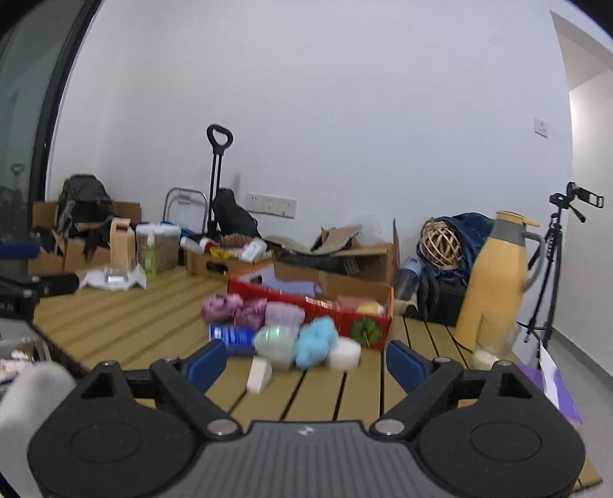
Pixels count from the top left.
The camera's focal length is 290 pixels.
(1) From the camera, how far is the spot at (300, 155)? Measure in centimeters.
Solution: Approximately 121.9 centimeters
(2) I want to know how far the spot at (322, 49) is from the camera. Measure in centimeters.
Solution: Approximately 106.6 centimeters
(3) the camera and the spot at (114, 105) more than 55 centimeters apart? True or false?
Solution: True
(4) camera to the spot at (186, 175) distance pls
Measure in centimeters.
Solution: Approximately 136.0 centimeters
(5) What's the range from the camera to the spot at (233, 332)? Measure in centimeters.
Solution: Approximately 42.6 centimeters
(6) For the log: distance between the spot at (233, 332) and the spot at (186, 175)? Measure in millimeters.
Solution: Approximately 1248 millimeters
